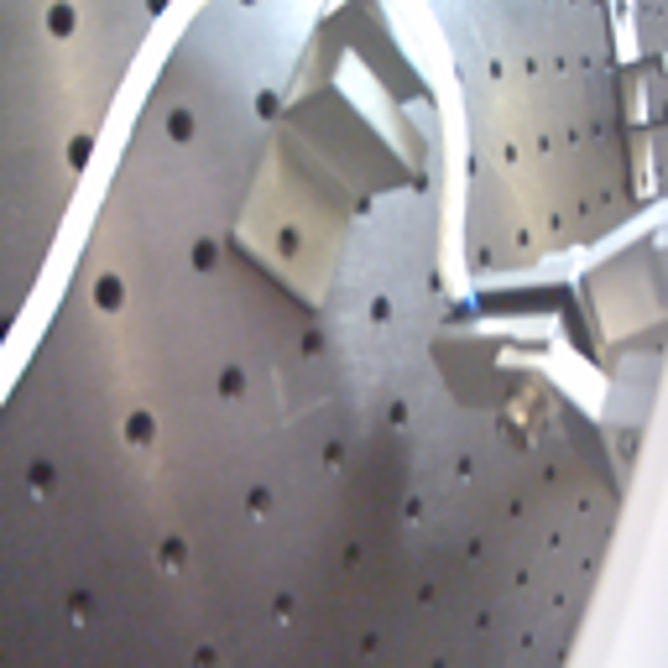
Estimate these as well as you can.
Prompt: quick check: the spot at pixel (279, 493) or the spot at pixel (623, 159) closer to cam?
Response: From the camera's viewpoint, the closer of the spot at pixel (279, 493) and the spot at pixel (623, 159) is the spot at pixel (279, 493).

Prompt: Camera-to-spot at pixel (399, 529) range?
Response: From the viewpoint of this photo, the spot at pixel (399, 529) is 6.6 in away.

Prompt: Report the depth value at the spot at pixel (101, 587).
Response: The estimated depth of the spot at pixel (101, 587) from the camera is 4.5 in.

